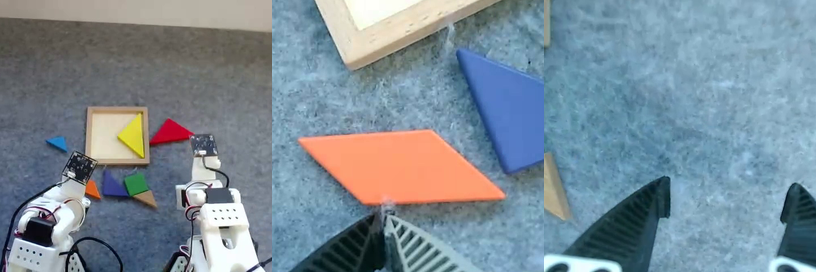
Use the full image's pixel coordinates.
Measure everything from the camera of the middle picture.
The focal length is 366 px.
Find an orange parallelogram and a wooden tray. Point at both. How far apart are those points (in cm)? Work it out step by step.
Orange parallelogram: at (401, 167), depth ≈ 12.6 cm
Wooden tray: at (413, 22), depth ≈ 12.8 cm
Gap in the image plane ≈ 5.1 cm
Depth gap = 12.8 - 12.6 = 0.2 cm
Total distance = √(gap in the image plane² + depth gap²) = √(5.1² + 0.2²) = 5.1 cm
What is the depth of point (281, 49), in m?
0.143
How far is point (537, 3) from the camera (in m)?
0.134
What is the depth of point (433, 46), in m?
0.137
